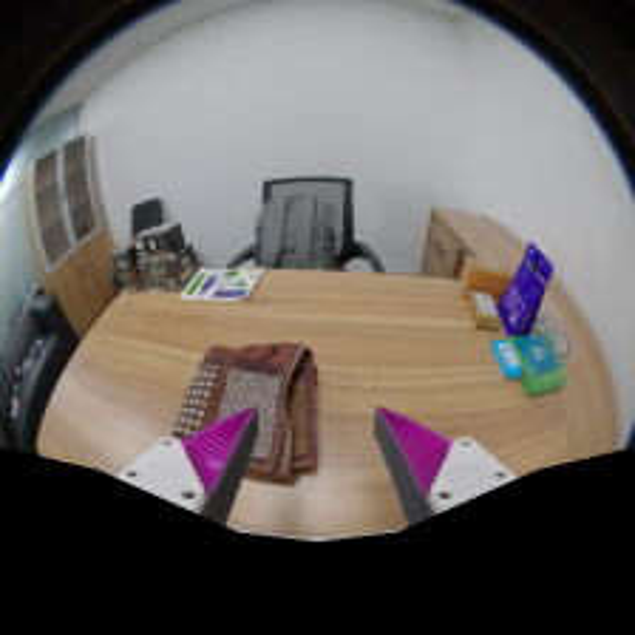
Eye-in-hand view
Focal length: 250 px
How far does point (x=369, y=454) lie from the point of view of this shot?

28.0 cm

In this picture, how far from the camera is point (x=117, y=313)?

51.6 cm

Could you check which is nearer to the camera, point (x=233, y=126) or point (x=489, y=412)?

point (x=489, y=412)

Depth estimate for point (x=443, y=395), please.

33.8 cm

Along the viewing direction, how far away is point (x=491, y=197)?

112.7 cm

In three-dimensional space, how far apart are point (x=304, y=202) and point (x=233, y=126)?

93.3 cm

